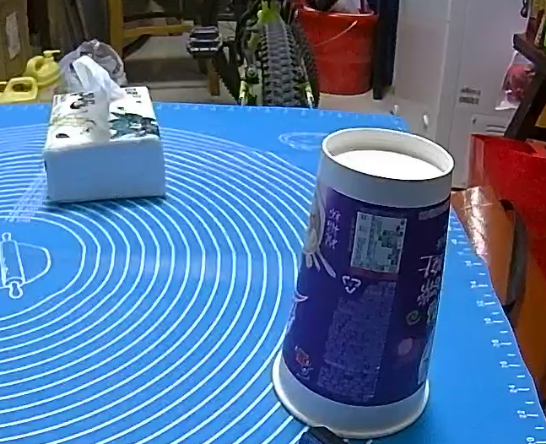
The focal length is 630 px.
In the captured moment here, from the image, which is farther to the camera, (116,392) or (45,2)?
(45,2)

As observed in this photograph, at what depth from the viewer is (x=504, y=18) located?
4.433 ft

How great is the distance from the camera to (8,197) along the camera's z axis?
1.531 ft

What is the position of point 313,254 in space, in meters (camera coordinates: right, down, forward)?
(0.017, 0.013, 0.261)

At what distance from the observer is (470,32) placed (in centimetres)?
139.3

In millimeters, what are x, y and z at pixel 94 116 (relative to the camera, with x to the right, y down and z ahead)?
(-135, -84, 470)

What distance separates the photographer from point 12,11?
5.334ft

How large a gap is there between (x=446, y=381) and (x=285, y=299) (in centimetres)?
10.7

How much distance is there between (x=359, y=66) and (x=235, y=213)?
1849 mm

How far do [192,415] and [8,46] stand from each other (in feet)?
5.326

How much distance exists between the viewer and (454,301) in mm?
379

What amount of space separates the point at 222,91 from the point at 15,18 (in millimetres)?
794

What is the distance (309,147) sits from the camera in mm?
583

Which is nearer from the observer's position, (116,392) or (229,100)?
(116,392)

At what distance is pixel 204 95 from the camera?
7.146ft

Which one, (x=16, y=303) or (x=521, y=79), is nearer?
(x=16, y=303)

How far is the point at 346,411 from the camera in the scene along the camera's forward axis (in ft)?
0.891

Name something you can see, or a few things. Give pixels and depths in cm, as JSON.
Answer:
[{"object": "blue mat", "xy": [111, 359], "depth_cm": 31.2}, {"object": "purple paper cup", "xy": [364, 291], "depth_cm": 24.9}]
